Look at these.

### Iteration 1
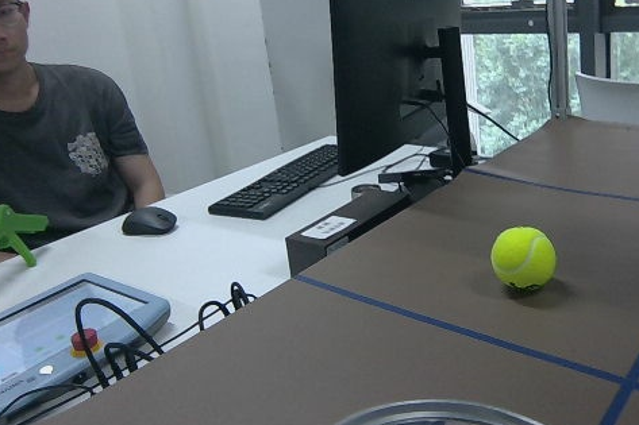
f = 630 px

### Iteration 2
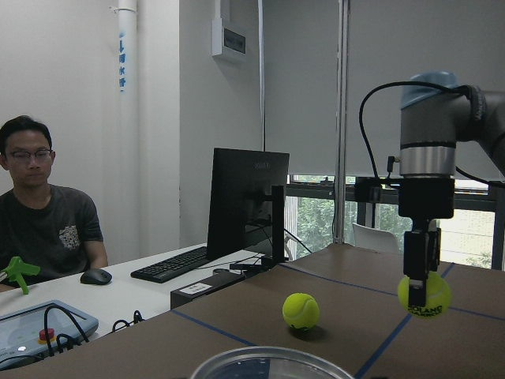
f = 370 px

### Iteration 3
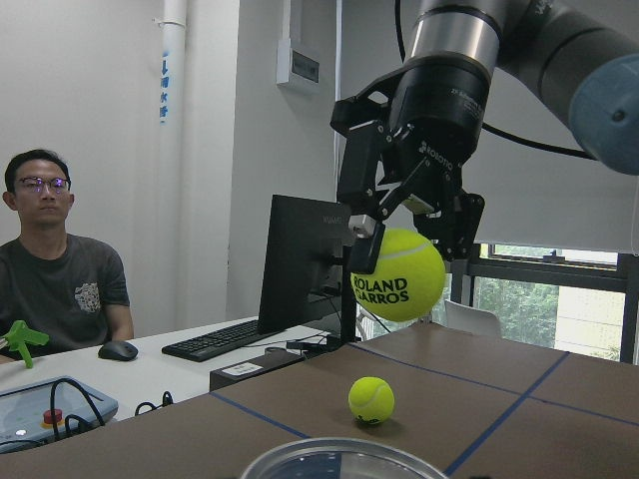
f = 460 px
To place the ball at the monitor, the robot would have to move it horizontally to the left in the image.
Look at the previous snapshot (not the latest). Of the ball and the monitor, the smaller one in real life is the ball.
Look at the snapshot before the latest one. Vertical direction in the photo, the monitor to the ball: down.
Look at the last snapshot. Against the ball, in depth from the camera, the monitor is farther.
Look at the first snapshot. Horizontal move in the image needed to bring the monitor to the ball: right.
